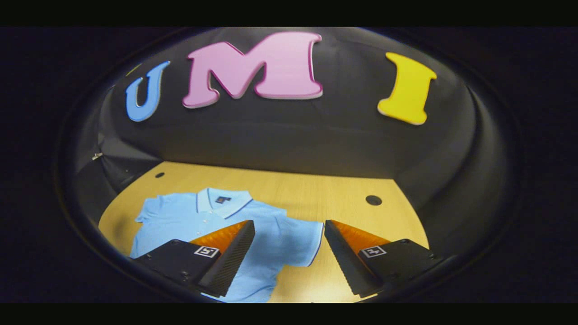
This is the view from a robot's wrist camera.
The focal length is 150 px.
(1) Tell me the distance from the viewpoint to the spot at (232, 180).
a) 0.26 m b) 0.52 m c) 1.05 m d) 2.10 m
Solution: b
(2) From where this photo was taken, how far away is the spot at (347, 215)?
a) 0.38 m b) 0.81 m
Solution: a
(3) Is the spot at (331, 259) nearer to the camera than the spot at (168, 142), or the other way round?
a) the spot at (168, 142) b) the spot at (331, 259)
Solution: b
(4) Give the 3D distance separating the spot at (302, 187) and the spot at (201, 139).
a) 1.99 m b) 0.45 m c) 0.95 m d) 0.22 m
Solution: b
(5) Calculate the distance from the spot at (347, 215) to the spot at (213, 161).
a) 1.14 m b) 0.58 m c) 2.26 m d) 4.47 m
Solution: b
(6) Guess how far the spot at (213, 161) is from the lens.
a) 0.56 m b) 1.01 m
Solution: a
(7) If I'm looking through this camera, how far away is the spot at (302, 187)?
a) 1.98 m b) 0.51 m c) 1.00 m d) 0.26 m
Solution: b
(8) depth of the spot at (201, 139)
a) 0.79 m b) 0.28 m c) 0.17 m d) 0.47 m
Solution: d
